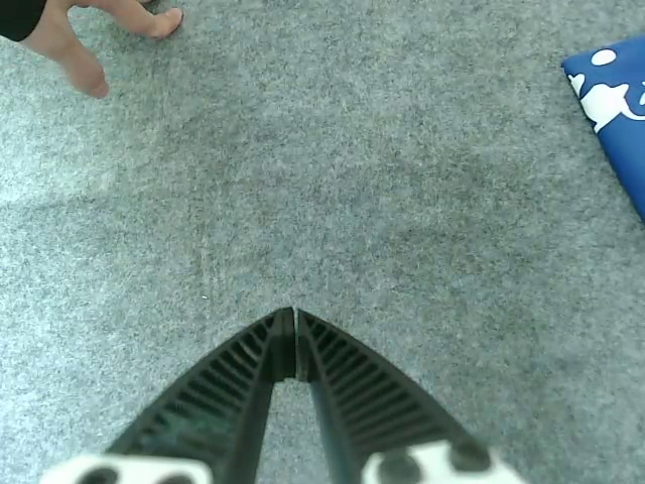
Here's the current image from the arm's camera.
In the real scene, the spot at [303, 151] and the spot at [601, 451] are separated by 240 millimetres, point to point.
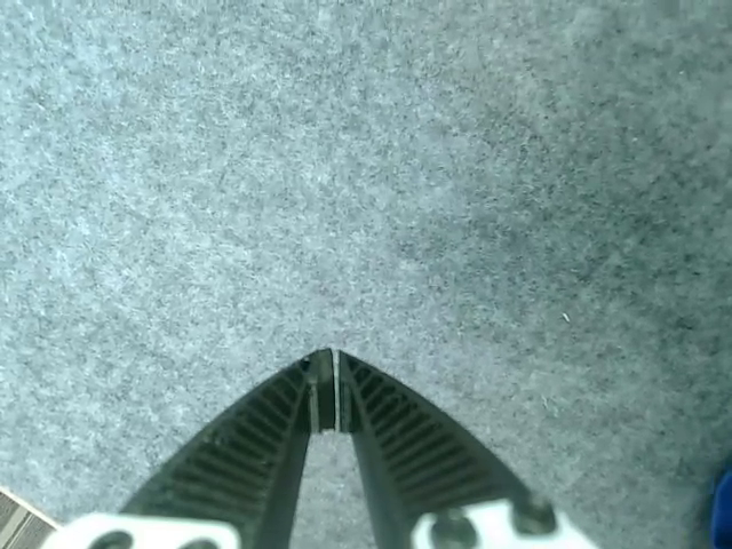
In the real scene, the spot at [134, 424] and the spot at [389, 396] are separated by 159 millimetres, point to point.
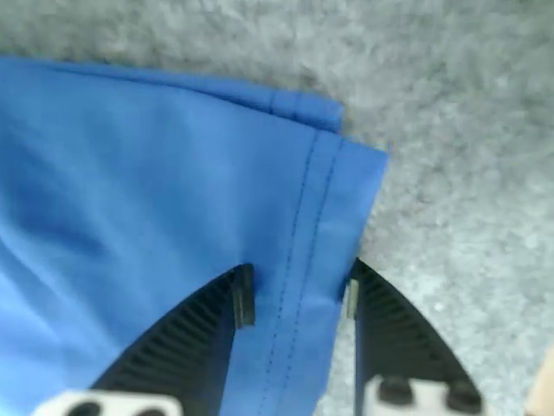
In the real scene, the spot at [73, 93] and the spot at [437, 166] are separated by 98 millimetres, point to point.
